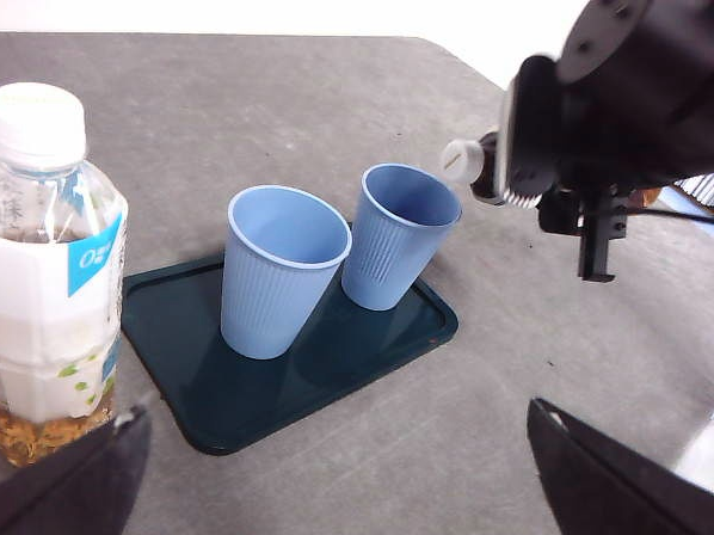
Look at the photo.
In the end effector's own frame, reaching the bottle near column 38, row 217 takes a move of 11.2 cm to the left, 2.5 cm up and 9.1 cm forward.
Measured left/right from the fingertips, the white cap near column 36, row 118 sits 10.3 cm to the left.
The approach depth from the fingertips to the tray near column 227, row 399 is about 21.4 cm.
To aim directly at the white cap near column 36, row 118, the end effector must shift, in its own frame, up.
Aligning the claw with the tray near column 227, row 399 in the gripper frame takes 7.8 cm to the left and 13.0 cm down.
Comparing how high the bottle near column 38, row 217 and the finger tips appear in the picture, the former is higher.
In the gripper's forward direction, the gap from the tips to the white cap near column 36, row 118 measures 8.7 cm.
